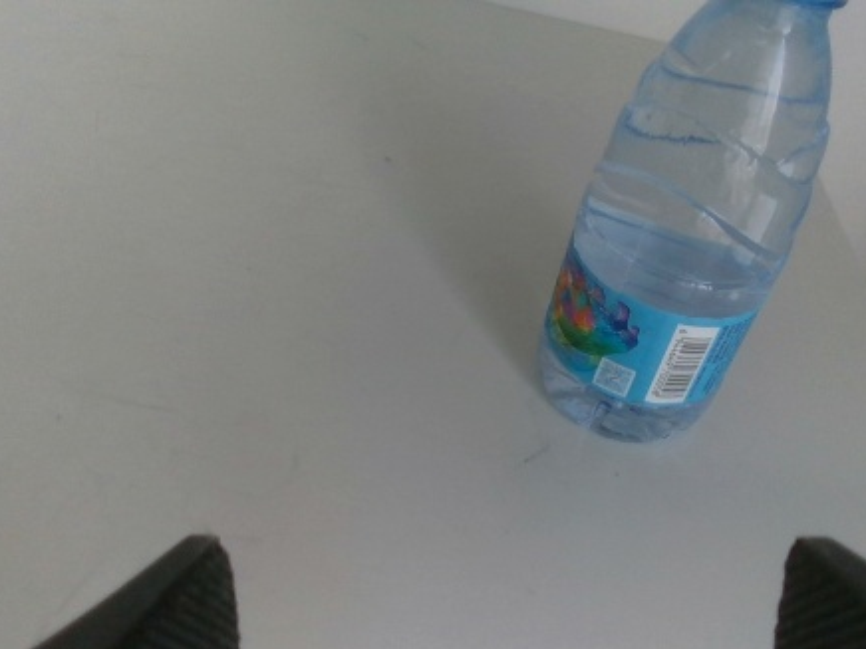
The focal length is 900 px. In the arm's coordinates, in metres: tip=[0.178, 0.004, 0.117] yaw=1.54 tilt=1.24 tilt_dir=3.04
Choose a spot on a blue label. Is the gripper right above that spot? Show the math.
Blue label: pixel (648, 354)
Where the gripper would land: below the image
Error right in the image ≈ 0.063 m
Error up in the image ≈ 0.141 m
Image right, in the arm's axes = (cos(yaw), sin(yaw)) = (cos(1.54), sin(1.54)) = (0.031, 1.000)
Image up, in the arm's axes = (-sin(yaw), cos(yaw)) = (-1.000, 0.031)
Move = error right * image right + error up * image up = 0.063 * (0.031, 1.000) + 0.141 * (-1.000, 0.031) = (-0.139, 0.067) m
Target = tip + move = (0.178, 0.004) + (-0.139, 0.067) = (0.039, 0.071) m
Distance to move = sqrt((-0.139)^2 + 0.067^2) = 0.154 m
Lined up (within 0.02 m)? 0.154 >= 0.02, so no
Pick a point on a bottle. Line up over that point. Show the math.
Bottle: pixel (696, 197)
Where the gripper would land: below the image
Error right in the image ≈ 0.062 m
Error up in the image ≈ 0.152 m
Image right, in the arm's axes = (cos(yaw), sin(yaw)) = (cos(1.54), sin(1.54)) = (0.031, 1.000)
Image up, in the arm's axes = (-sin(yaw), cos(yaw)) = (-1.000, 0.031)
Move = error right * image right + error up * image up = 0.062 * (0.031, 1.000) + 0.152 * (-1.000, 0.031) = (-0.150, 0.067) m
Target = tip + move = (0.178, 0.004) + (-0.150, 0.067) = (0.028, 0.071) m
Distance to move = sqrt((-0.150)^2 + 0.067^2) = 0.164 m
Lined up before the move (within 0.02 m)? 0.164 >= 0.02, so no
